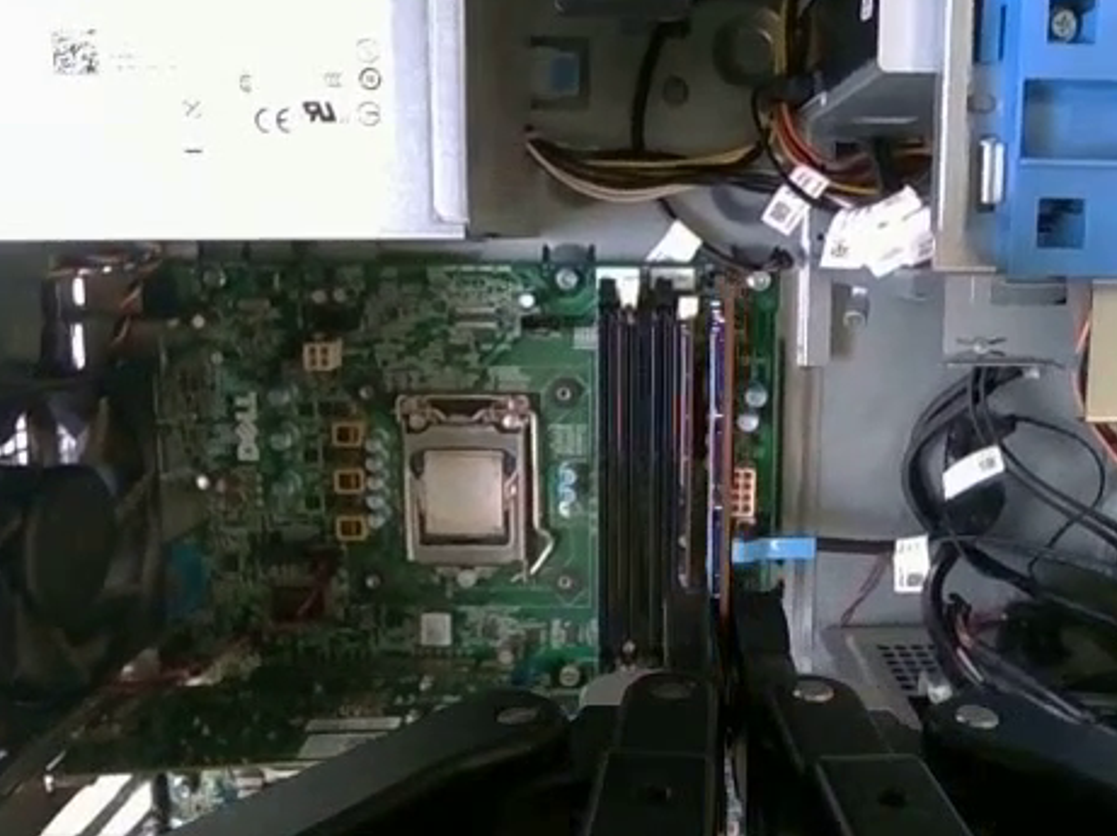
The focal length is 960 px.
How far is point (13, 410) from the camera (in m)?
0.244
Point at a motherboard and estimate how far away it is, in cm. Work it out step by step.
Location: (386, 430)
Edges: (202, 514), (774, 514)
Size in the image = 774 - 202 = 572 px
Real size ~ 22.2 cm
Depth = focal length * real size / size in the image = 960 * 22.2 / 572 = 37.3 cm
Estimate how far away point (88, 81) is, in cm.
21.0
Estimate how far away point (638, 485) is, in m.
0.365
